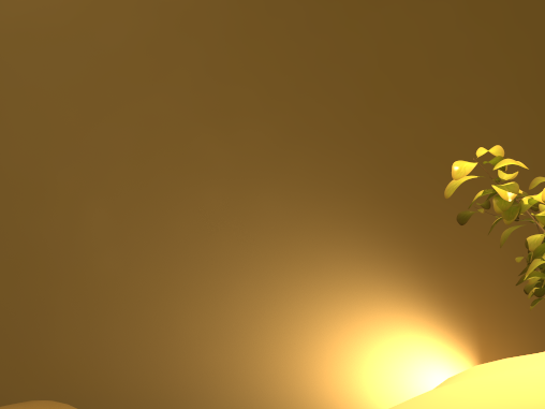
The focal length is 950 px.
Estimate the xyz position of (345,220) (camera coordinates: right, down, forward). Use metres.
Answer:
(0.36, 0.08, 4.75)

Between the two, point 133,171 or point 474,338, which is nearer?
point 474,338

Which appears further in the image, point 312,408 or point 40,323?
point 40,323

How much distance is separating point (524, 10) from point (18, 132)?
276 centimetres

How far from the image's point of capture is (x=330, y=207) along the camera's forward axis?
15.6 feet

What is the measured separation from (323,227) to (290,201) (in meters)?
0.21

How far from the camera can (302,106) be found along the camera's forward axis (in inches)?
190

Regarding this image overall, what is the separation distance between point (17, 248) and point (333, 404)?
76.3 inches

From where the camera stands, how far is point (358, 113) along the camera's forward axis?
475cm

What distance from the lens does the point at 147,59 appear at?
5.08m

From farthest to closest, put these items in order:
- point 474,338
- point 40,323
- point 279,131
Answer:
point 40,323
point 279,131
point 474,338

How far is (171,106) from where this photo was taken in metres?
5.03

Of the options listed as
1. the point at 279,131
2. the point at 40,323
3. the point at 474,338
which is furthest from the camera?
the point at 40,323

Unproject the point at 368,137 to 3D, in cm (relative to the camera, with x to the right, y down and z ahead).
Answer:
(47, -33, 473)

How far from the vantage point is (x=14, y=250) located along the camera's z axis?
5.25 m

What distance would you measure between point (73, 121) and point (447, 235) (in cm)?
210

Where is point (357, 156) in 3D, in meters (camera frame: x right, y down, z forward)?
(0.42, -0.24, 4.74)

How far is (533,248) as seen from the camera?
1908 millimetres

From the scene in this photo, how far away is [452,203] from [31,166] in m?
2.30

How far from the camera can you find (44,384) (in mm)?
5167

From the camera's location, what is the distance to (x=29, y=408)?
1927 mm

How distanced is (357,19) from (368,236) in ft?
3.55

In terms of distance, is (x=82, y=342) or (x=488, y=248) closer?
(x=488, y=248)
